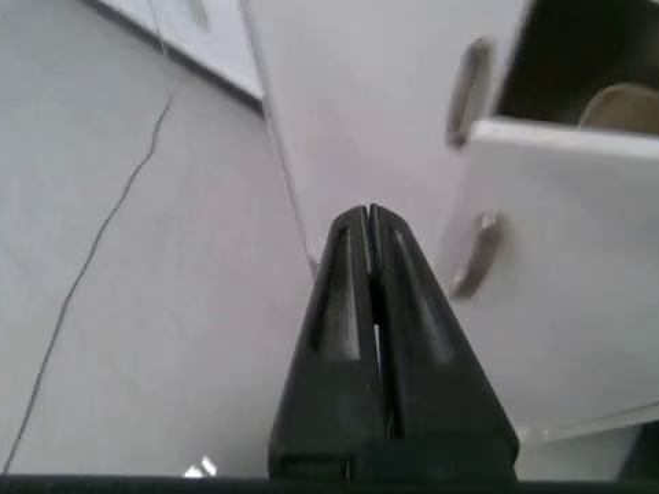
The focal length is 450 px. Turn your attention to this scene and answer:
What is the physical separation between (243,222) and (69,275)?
51.5 cm

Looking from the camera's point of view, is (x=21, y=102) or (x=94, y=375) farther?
(x=21, y=102)

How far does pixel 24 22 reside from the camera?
178.9cm

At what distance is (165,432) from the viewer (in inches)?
40.93

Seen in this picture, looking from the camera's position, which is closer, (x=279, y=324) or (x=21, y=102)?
(x=279, y=324)

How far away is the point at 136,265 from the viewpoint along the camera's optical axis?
127.2 centimetres

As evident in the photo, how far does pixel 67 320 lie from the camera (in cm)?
121.7

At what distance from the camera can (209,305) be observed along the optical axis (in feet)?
3.881

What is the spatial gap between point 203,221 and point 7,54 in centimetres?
116.3

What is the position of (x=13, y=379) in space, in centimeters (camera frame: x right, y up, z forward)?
(-81.0, -33.9, 115.0)

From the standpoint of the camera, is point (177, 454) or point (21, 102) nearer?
point (177, 454)

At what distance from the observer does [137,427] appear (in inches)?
41.52

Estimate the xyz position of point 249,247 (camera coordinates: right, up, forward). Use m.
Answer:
(-0.226, -0.002, 1.259)

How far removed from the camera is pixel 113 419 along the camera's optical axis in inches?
42.21

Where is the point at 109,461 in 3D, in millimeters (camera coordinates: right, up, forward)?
(-503, -491, 1024)

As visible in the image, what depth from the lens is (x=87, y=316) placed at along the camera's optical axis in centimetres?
121.7

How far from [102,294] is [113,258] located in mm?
109

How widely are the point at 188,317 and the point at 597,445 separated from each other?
987 millimetres

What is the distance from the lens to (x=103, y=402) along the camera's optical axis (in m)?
1.095

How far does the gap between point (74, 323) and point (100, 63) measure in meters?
0.956

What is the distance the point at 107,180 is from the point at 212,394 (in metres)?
0.758
